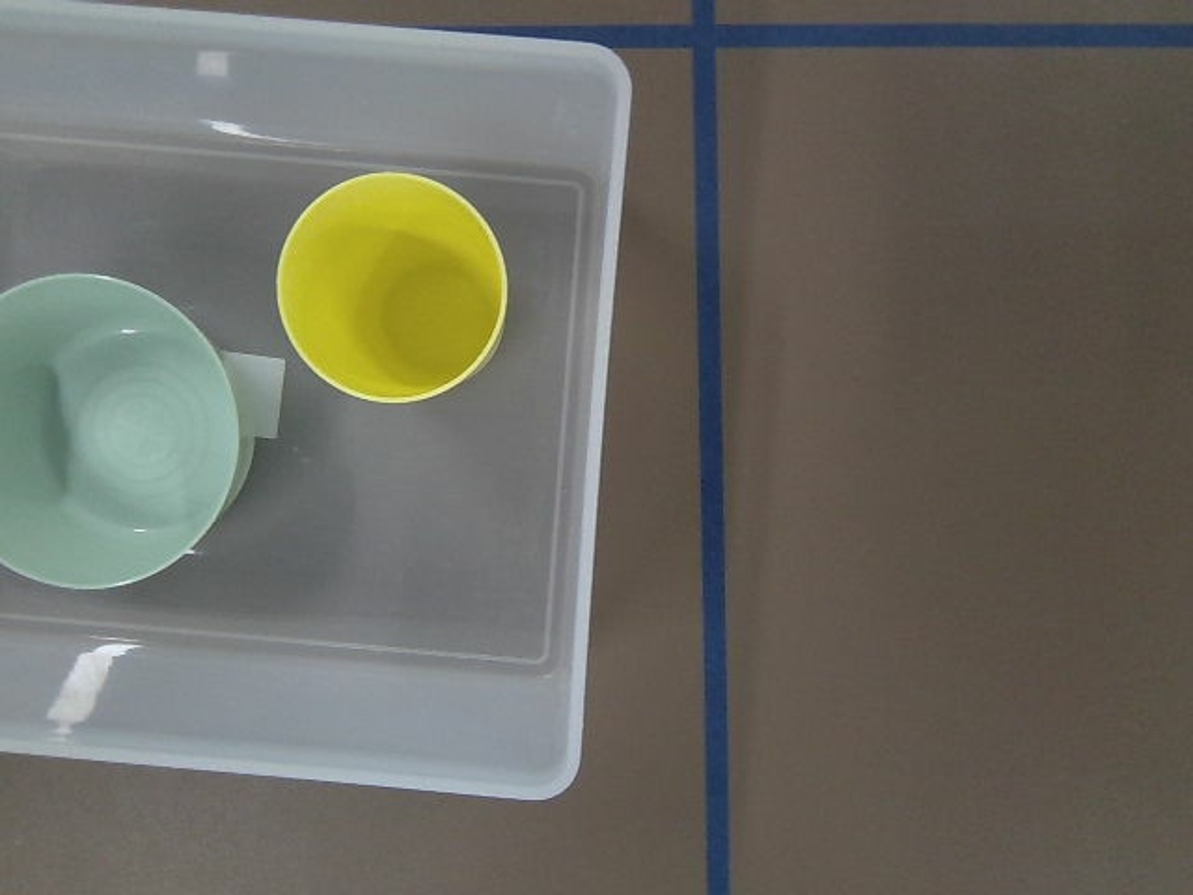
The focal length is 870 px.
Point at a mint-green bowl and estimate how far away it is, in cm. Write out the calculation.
Position in the image: (122, 446)
Opposite edges: (125, 282), (125, 582)
Apparent size = 582 - 282 = 300 px
True size ≈ 11.5 cm
Depth = focal length × true size / apparent size = 870 × 11.5 / 300 = 33.4 cm
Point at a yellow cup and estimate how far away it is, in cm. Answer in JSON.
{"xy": [392, 269], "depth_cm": 35.5}
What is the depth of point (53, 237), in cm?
36.9
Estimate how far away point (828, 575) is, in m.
0.373
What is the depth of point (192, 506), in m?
0.368
